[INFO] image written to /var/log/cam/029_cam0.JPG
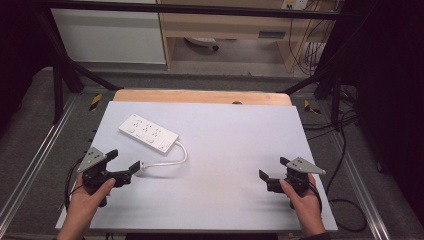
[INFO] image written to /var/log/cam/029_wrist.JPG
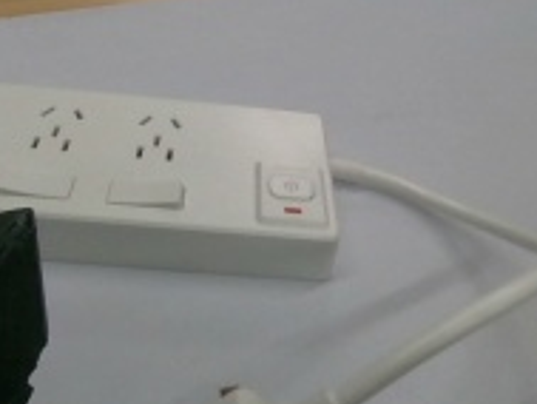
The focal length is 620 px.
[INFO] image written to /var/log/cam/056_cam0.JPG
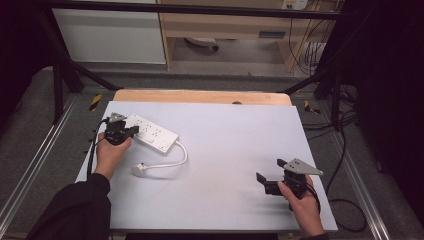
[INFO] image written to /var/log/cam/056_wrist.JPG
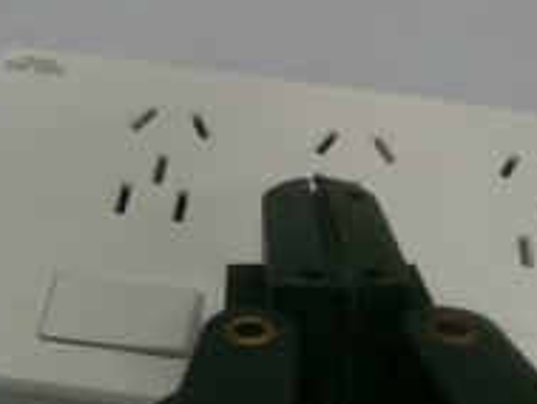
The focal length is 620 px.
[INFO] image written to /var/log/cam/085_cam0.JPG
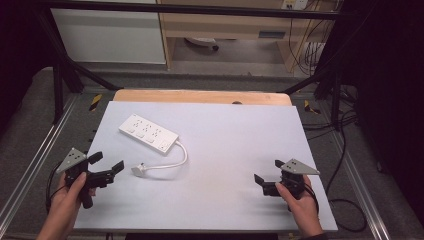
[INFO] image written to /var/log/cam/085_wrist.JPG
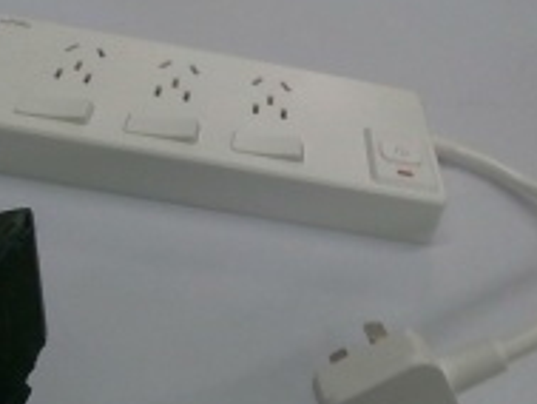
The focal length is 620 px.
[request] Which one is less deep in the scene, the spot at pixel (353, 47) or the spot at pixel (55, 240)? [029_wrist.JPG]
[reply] The spot at pixel (55, 240)
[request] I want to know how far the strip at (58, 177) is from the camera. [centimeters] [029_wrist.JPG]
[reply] 24.3 centimetres
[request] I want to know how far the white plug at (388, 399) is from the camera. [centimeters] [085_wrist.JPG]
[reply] 16.9 centimetres
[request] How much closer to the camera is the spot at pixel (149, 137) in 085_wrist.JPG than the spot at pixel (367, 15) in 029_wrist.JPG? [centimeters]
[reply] 20.6 centimetres
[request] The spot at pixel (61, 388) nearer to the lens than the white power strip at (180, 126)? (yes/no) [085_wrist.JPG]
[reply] Yes
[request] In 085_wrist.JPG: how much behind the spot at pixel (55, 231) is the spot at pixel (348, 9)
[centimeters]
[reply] 20.3 centimetres
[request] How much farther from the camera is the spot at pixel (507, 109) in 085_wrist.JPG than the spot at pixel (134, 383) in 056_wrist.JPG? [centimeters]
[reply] 26.3 centimetres
